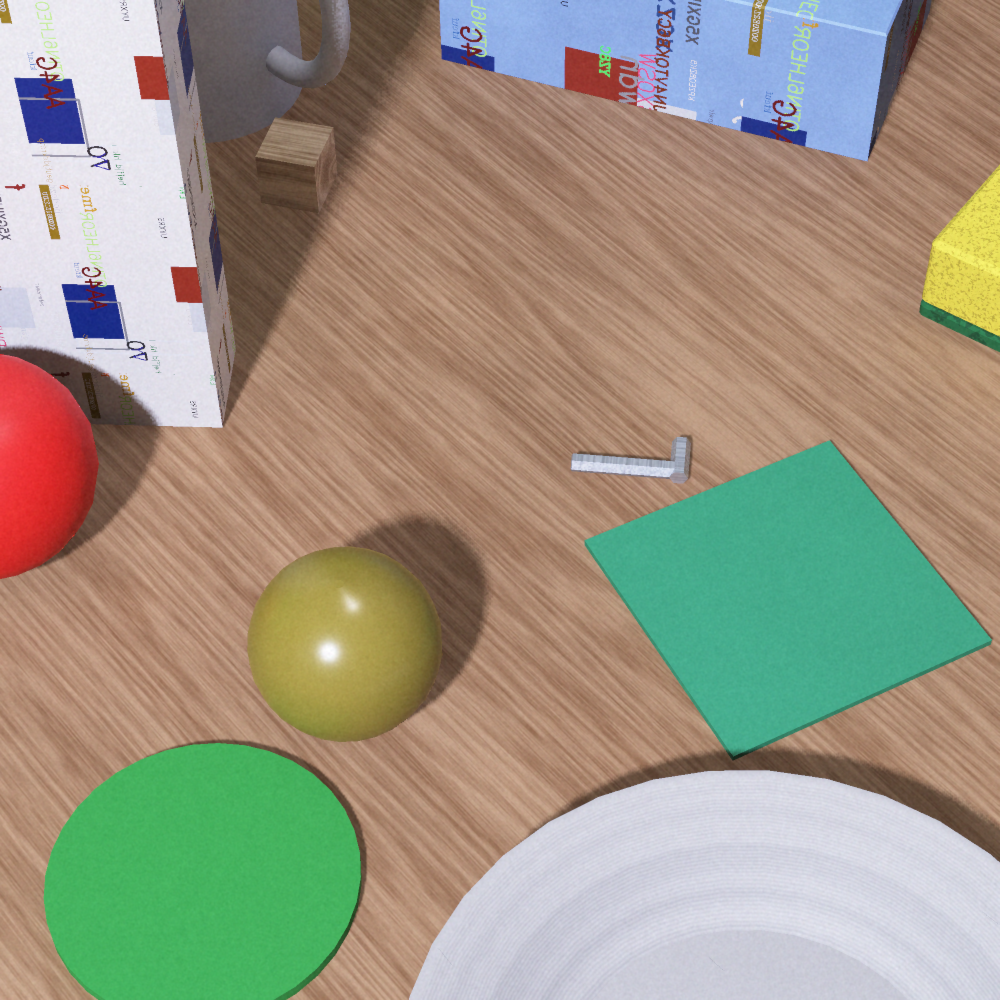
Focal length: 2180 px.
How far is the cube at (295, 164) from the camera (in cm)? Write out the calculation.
Actual size ≈ 3.1 cm
Edge pixels: (288, 207), (303, 122)
Size in pixels = sqrt((303 - 288)^2 + (207 - 122)^2) = 86 px
Depth = focal length * actual size / size in pixels = 2180 * 3.1 / 86 = 78.6 cm
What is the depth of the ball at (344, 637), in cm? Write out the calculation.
Actual size ≈ 5.5 cm
Edge pixels: (344, 547), (344, 741)
Size in pixels = 741 - 547 = 194 px
Depth = focal length * actual size / size in pixels = 2180 * 5.5 / 194 = 61.8 cm
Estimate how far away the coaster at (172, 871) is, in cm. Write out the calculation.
Actual size ≈ 8.9 cm
Edge pixels: (46, 871), (360, 871)
Size in pixels = 360 - 46 = 314 px
Depth = focal length * actual size / size in pixels = 2180 * 8.9 / 314 = 61.8 cm
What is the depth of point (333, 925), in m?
0.605
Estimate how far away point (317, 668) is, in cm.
60.9
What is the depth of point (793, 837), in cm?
60.9
